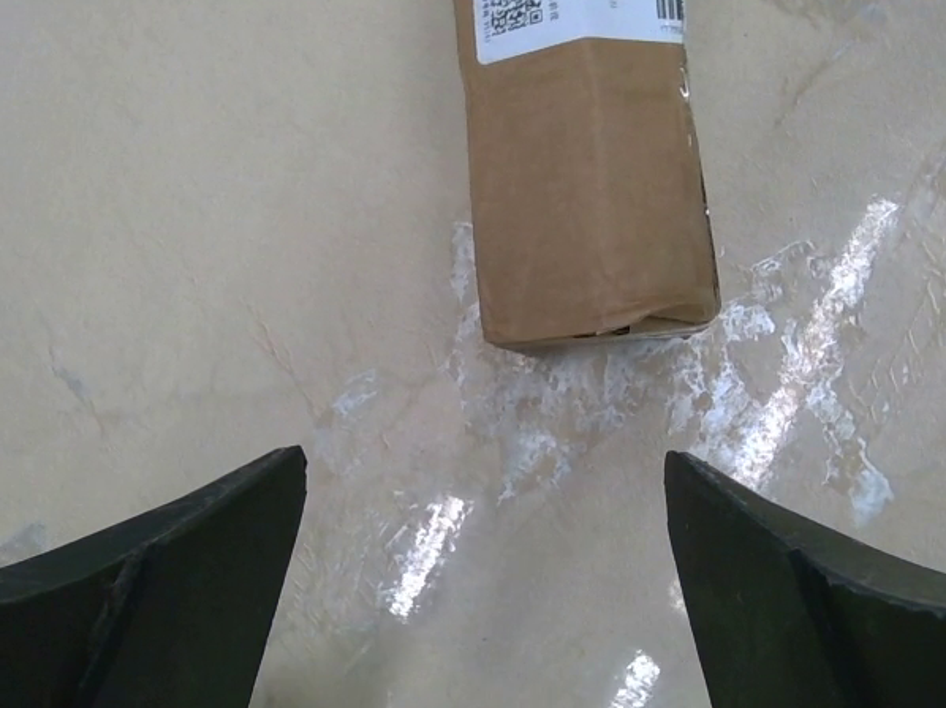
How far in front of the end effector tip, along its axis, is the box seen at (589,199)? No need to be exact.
0.07m
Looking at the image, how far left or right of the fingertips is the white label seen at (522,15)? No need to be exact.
right by 0.01m
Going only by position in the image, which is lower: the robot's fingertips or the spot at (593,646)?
the spot at (593,646)
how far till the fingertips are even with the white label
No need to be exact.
0.11m
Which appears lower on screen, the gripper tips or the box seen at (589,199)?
the gripper tips
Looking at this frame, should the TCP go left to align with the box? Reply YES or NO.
NO
